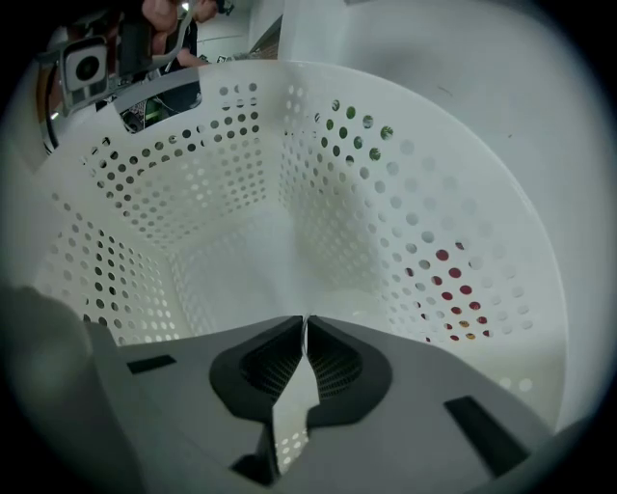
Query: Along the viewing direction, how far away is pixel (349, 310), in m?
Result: The range from the camera to pixel (349, 310) is 0.192 m.
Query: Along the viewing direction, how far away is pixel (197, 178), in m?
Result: The range from the camera to pixel (197, 178) is 0.141 m.
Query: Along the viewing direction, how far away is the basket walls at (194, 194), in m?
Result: The range from the camera to the basket walls at (194, 194) is 0.153 m.
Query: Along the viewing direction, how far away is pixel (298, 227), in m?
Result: The range from the camera to pixel (298, 227) is 0.222 m.
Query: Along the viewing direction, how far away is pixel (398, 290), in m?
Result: The range from the camera to pixel (398, 290) is 0.116 m.
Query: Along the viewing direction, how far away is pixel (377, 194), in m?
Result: The range from the camera to pixel (377, 194) is 0.096 m.
